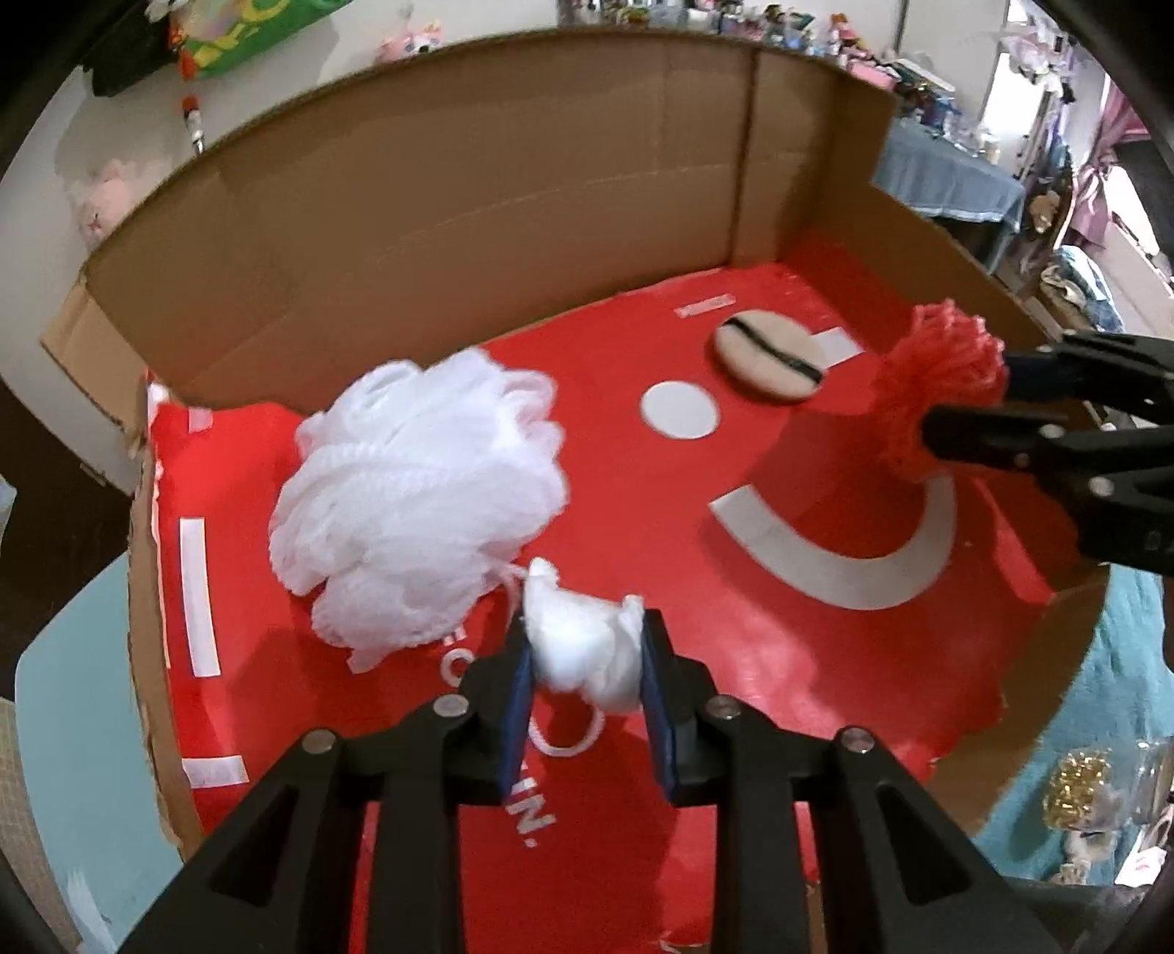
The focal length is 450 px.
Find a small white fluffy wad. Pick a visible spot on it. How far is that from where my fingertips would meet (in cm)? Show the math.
Where the fingertips would meet: at (587, 626), depth ≈ 13.1 cm
Small white fluffy wad: at (582, 646), depth ≈ 10.5 cm
Ahead = object depth − fingertip depth = 10.5 − 13.1 = -2.6 cm
Right of the fingertips ≈ -0.1 cm
Down from the fingertips ≈ -0.2 cm
Total distance = √(ahead² + right² + down²) = √((-2.6)² + (-0.1)² + (-0.2)²) = 2.6 cm
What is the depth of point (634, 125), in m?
0.13
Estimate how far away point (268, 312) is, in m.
0.13
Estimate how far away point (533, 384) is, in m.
0.13
